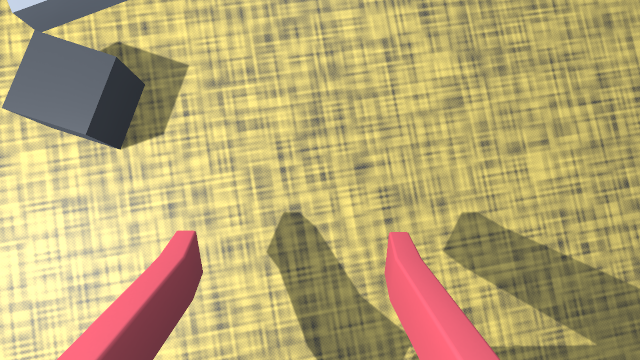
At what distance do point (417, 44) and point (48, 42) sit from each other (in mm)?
187

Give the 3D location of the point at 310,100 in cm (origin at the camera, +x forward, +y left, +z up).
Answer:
(23.3, 0.5, 4.5)

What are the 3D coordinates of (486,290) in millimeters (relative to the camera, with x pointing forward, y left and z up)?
(229, -92, -61)

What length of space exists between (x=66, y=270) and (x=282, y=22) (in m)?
0.176

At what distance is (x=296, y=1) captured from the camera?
9.37 inches

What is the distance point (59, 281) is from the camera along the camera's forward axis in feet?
0.700

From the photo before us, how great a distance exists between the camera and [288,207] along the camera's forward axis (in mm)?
226

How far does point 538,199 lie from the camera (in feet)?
0.775

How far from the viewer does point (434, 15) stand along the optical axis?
0.798 ft

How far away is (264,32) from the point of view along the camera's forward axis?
0.235 meters

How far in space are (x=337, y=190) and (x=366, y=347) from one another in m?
0.085

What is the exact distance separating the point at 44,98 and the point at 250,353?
156 millimetres

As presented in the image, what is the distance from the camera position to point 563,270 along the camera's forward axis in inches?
9.17

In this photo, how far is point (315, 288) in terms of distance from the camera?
222mm
